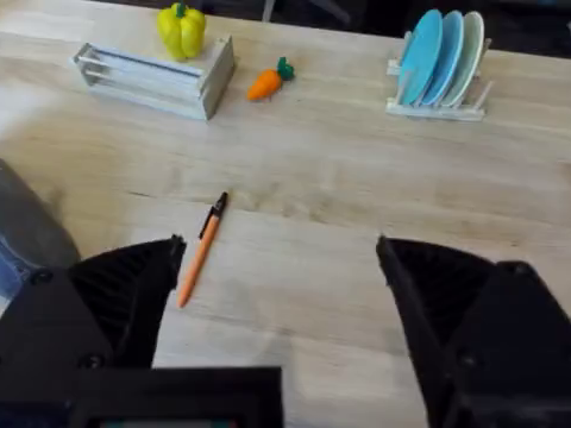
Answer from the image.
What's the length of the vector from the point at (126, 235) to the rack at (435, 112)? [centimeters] 42.8 cm
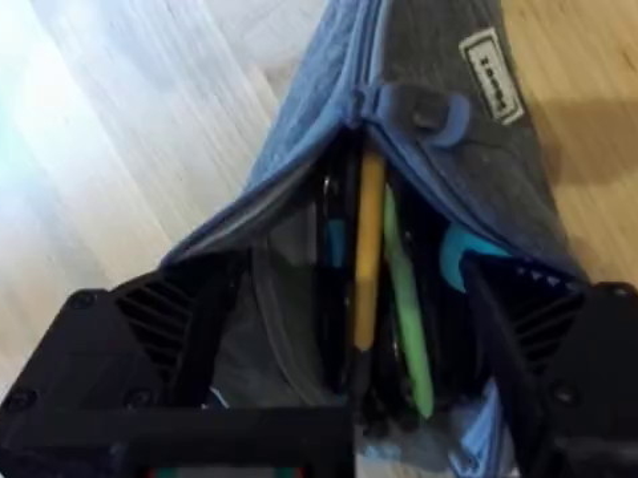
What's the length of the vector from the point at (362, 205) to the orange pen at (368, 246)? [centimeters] 1.8 cm
